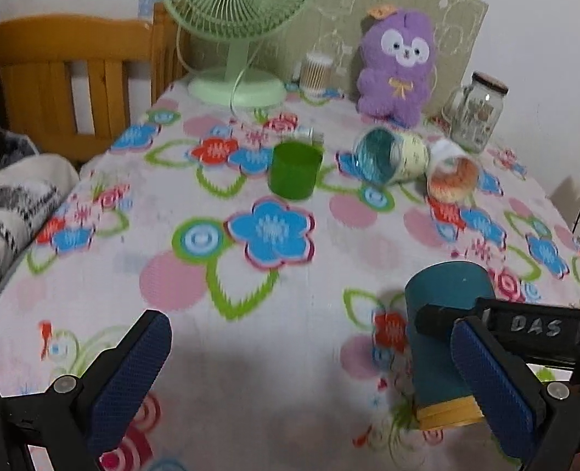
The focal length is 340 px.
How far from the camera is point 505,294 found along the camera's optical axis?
0.298 m

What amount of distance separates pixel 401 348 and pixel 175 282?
0.183 meters

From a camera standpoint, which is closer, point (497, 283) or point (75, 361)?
point (75, 361)

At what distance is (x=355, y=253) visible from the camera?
311mm

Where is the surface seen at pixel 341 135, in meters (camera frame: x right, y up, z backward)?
(0.076, 0.150, -0.488)

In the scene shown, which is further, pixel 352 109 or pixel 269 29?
pixel 352 109

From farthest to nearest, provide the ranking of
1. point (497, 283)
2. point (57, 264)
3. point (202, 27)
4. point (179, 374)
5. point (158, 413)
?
point (202, 27), point (497, 283), point (57, 264), point (179, 374), point (158, 413)

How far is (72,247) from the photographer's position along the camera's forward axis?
0.256 m

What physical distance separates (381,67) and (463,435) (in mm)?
545

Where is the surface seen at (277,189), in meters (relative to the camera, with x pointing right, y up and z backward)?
(-0.013, 0.047, -0.351)

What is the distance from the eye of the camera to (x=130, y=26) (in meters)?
0.507

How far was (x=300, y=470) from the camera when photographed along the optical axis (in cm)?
16.8

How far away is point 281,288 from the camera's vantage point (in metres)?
0.270

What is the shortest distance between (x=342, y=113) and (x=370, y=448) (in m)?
0.510

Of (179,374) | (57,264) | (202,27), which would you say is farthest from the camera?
(202,27)

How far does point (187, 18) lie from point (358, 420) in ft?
1.615

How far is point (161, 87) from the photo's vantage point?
0.596m

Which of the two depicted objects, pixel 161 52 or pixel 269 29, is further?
pixel 161 52

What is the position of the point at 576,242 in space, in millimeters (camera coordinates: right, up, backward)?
(468, -19, -405)

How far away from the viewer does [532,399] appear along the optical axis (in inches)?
2.33

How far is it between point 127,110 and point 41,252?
526mm

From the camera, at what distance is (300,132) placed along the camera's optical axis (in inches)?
17.30

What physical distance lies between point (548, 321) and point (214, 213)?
28.5 centimetres
